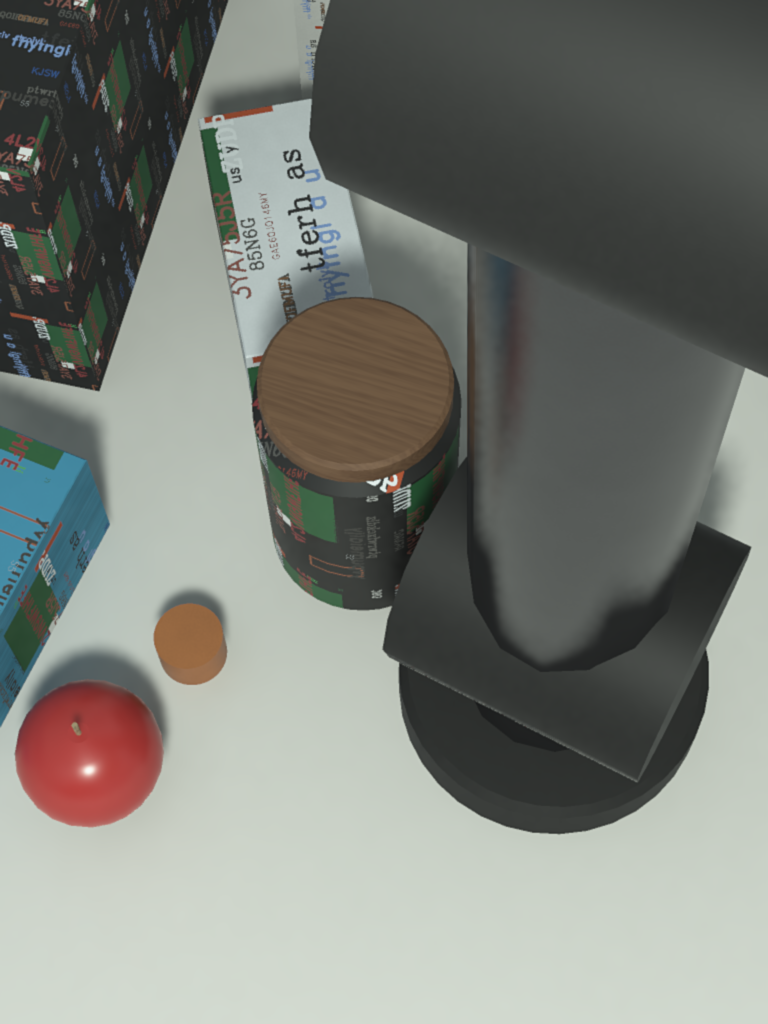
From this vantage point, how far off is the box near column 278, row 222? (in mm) 888 mm
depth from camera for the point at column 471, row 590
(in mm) 722 mm
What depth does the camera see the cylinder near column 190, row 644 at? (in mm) 851 mm
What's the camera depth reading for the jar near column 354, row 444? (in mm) 747 mm
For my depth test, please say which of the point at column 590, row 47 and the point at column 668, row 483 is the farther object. the point at column 668, row 483
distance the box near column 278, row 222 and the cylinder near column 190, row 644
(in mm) 205 mm
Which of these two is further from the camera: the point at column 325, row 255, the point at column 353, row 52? the point at column 325, row 255
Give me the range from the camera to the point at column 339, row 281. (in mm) 874 mm
